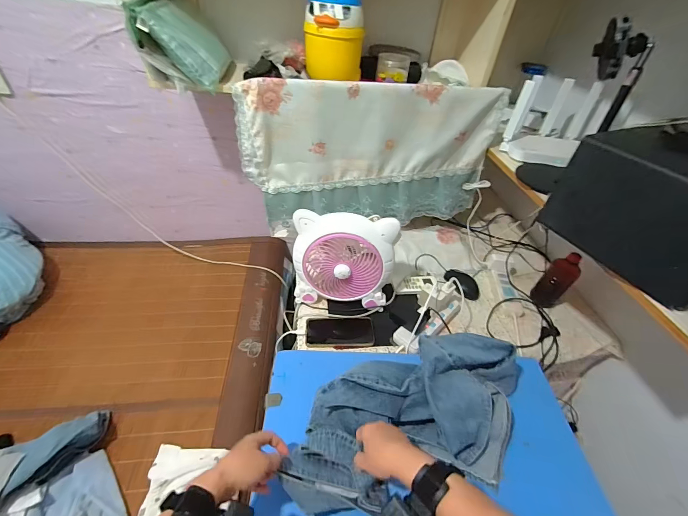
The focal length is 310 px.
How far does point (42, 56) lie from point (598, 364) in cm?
174.9

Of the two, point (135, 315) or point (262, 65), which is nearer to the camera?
point (262, 65)

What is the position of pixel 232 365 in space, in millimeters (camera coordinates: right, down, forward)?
(-357, 343, 1003)

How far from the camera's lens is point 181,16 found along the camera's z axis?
756 mm

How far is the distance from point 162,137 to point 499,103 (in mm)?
1077

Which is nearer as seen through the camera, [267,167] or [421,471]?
[421,471]

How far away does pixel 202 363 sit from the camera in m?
1.019

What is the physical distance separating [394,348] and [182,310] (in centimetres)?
84.3

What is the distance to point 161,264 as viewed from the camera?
1294mm

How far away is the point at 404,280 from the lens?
34.56 inches

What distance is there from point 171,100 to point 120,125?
0.643 feet

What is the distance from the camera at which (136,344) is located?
3.488 feet

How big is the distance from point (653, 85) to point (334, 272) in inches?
34.57

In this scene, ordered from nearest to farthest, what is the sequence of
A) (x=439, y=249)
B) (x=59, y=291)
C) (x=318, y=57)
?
(x=318, y=57), (x=439, y=249), (x=59, y=291)

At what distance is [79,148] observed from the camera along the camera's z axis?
1.076m

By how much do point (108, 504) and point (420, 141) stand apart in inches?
45.20

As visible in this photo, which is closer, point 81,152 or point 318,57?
point 318,57

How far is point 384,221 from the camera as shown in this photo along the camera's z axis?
0.693 m

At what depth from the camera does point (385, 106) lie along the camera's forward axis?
2.494ft

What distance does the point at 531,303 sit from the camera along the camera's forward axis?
2.816 ft

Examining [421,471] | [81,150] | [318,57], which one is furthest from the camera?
[81,150]

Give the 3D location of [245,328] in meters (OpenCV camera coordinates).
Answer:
(-0.348, 0.247, 1.103)

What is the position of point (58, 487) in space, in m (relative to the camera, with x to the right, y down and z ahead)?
(-0.664, 0.533, 0.729)
